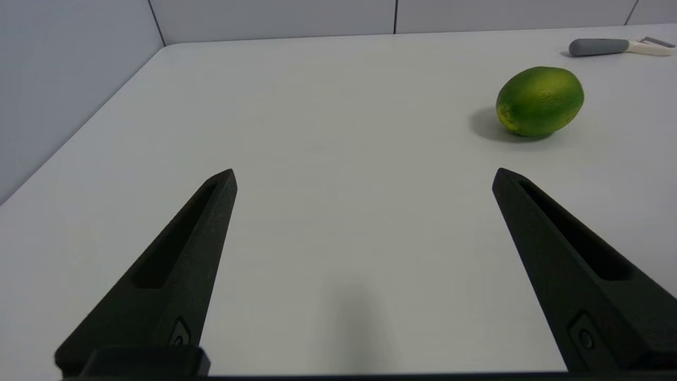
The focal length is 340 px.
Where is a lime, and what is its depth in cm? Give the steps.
Pixel: (539, 102)
Opposite edges: (524, 70), (554, 131)
Span in the image = √((554 − 524)² + (131 − 70)²) = 68 px
Actual span ≈ 6.4 cm
Distance from the camera = focal length × actual span / span in the image = 340 × 6.4 / 68 = 32.0 cm
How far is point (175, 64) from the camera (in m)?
0.524
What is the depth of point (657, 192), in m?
0.278
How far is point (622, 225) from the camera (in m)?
0.254
